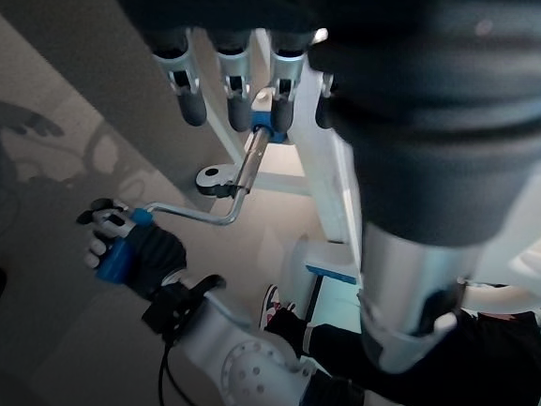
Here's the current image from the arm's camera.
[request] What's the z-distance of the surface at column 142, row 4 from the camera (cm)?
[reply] about 7.3cm
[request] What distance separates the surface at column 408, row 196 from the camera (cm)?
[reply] about 6.2cm
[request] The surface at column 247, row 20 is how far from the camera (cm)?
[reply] about 6.9cm
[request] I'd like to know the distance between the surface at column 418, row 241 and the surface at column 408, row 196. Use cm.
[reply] about 1.3cm
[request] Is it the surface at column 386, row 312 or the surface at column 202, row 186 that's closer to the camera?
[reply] the surface at column 386, row 312
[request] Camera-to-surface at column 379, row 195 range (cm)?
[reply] about 6.7cm
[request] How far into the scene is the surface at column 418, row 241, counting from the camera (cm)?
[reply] about 6.8cm
